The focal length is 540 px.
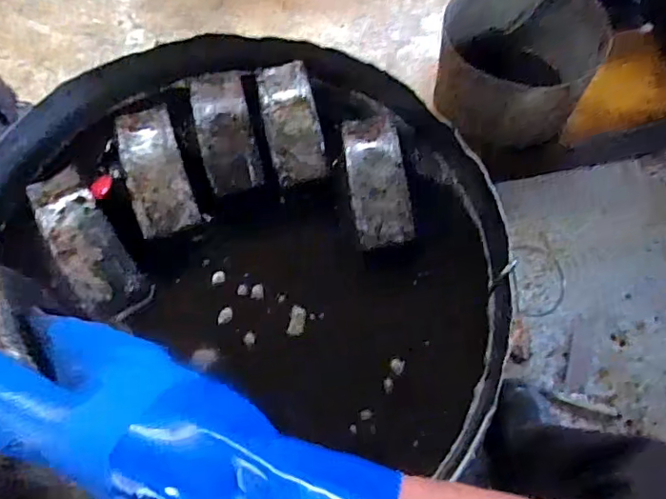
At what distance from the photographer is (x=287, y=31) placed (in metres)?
1.17

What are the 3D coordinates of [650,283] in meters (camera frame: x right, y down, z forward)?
(0.575, 0.061, 0.959)

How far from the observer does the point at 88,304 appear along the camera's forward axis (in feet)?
1.78

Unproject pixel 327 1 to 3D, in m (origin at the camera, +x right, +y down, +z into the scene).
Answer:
(-0.012, -0.559, 1.205)

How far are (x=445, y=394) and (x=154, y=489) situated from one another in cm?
45.2

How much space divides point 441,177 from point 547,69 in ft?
1.97

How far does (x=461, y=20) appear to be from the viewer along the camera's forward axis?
3.230 ft

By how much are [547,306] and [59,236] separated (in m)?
0.76

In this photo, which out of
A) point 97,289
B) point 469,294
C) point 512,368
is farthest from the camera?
point 512,368

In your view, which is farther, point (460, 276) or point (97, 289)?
point (460, 276)

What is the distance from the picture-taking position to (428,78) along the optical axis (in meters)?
1.11

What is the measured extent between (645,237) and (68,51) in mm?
1244

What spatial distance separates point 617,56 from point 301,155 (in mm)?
891

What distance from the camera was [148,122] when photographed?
1.969 ft

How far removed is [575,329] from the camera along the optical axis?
909 millimetres

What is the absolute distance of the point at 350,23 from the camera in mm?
1174

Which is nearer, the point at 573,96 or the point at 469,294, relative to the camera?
the point at 469,294

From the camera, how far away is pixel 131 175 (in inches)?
22.76

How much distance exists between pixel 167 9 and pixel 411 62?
562mm

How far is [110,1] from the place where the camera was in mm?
1229

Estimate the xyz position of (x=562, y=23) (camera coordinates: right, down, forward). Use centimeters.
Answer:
(45.0, -44.4, 103.8)

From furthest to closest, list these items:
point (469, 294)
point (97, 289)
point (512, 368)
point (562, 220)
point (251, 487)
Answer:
point (562, 220) → point (512, 368) → point (469, 294) → point (97, 289) → point (251, 487)

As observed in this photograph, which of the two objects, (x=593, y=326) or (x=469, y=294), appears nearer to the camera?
(x=469, y=294)
